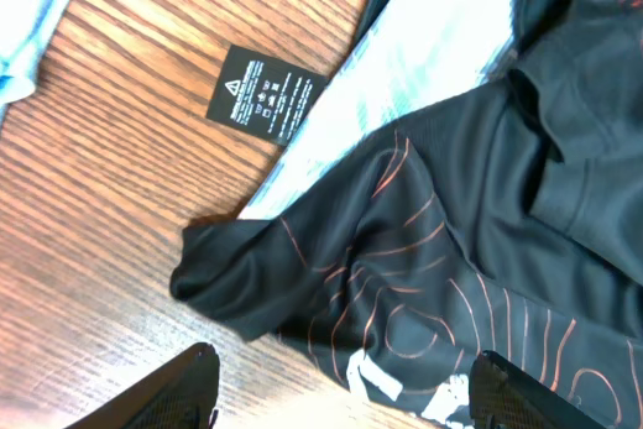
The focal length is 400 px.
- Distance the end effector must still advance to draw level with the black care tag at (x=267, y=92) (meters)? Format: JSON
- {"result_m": 0.090}
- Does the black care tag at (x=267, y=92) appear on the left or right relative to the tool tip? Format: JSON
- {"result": "left"}
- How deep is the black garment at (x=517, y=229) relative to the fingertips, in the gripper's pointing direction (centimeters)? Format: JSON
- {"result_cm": 8.6}
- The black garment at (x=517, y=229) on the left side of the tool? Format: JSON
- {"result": false}
